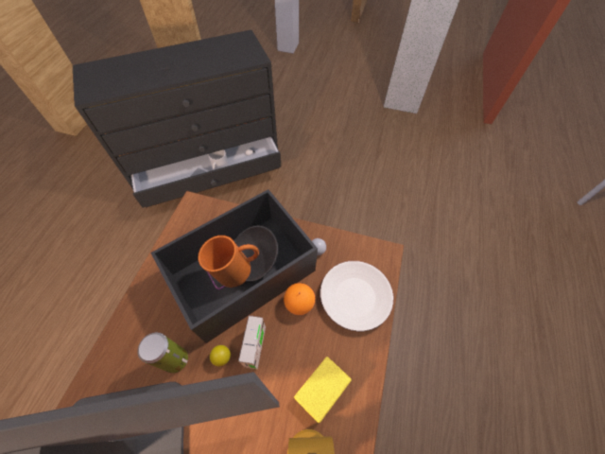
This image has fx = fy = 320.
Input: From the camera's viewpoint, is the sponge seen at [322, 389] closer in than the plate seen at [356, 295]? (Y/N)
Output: Y
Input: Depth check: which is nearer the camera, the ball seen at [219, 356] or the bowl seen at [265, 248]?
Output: ball
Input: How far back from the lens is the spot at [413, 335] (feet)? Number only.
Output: 4.7
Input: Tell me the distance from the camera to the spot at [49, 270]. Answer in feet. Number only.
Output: 5.2
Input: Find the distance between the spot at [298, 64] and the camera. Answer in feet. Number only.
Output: 8.2
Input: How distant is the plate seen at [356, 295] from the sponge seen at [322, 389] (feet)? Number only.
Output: 0.7
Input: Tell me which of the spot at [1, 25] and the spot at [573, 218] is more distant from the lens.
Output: spot at [573, 218]
